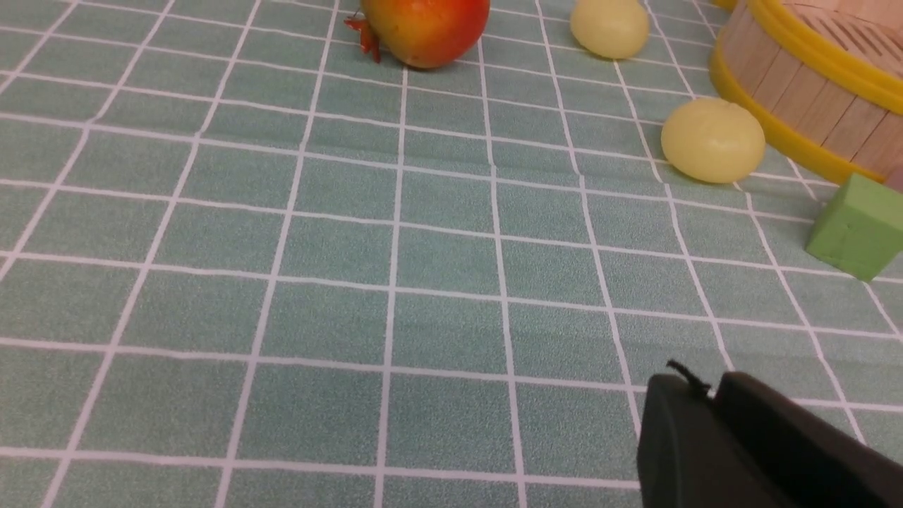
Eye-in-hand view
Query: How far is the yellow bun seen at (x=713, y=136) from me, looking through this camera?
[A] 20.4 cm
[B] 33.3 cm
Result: B
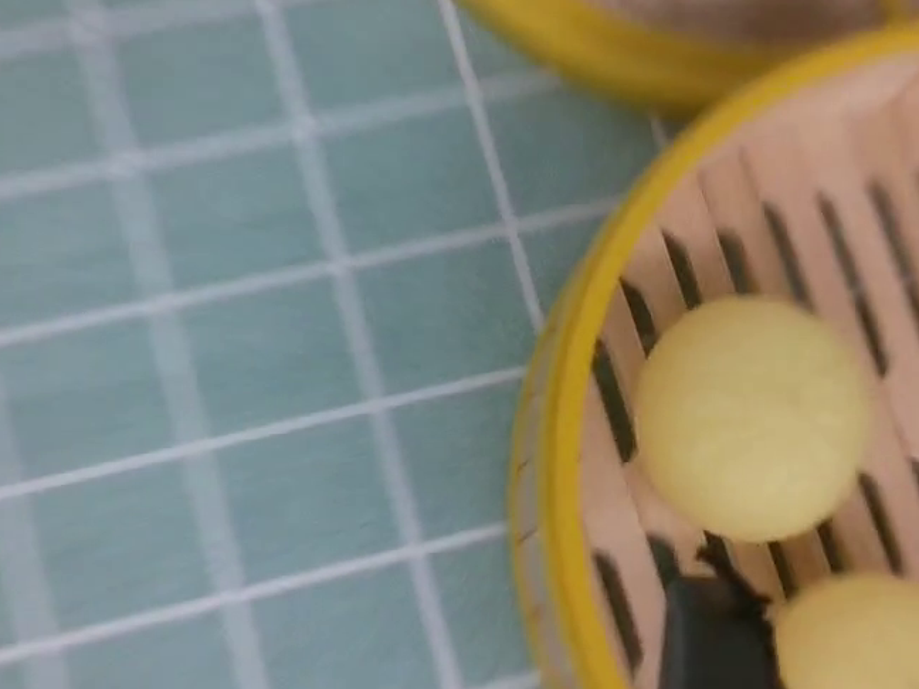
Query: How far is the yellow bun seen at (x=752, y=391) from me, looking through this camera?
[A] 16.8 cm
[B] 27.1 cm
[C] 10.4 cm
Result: B
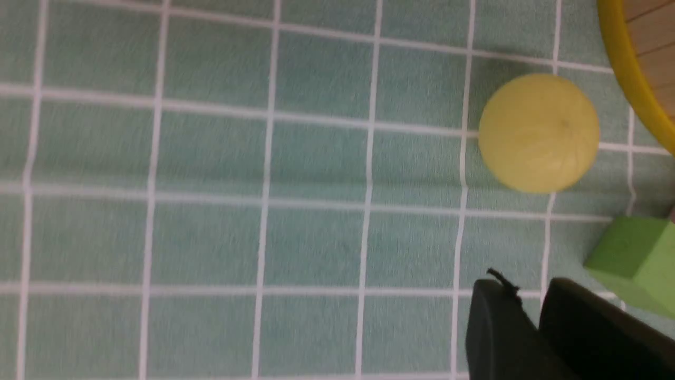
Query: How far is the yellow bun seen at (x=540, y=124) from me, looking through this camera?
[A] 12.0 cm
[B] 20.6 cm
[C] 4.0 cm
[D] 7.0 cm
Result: B
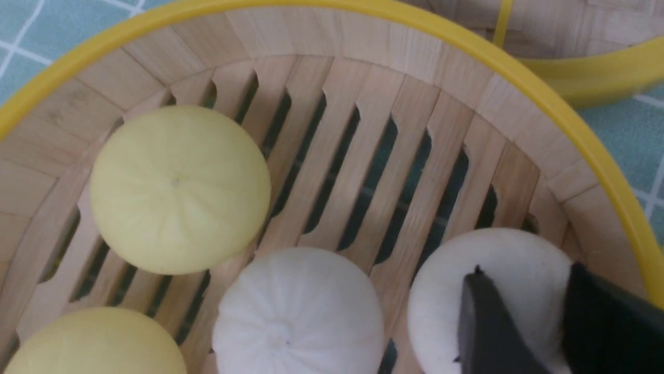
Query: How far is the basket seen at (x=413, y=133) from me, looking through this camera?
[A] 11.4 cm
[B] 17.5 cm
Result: B
